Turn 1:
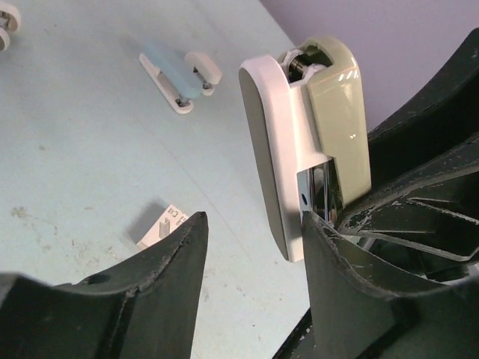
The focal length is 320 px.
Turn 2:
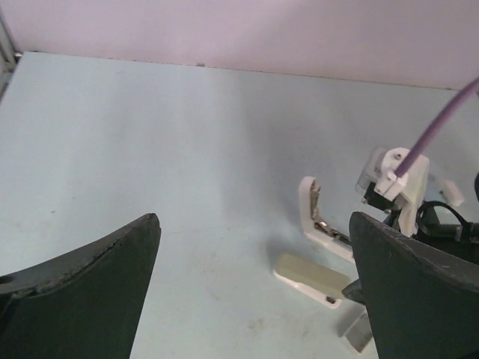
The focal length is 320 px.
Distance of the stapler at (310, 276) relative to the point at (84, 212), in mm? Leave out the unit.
331
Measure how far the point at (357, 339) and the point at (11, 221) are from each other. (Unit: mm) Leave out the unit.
493
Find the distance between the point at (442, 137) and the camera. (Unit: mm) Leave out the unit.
708
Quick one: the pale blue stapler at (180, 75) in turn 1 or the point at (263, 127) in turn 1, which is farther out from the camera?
pale blue stapler at (180, 75) in turn 1
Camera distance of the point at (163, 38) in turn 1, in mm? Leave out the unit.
500
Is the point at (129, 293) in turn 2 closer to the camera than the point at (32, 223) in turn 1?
yes
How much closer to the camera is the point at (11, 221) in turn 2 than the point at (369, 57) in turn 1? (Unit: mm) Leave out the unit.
233
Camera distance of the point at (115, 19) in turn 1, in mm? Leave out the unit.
467
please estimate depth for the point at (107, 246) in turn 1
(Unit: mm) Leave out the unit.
321
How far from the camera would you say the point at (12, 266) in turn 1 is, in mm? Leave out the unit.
277
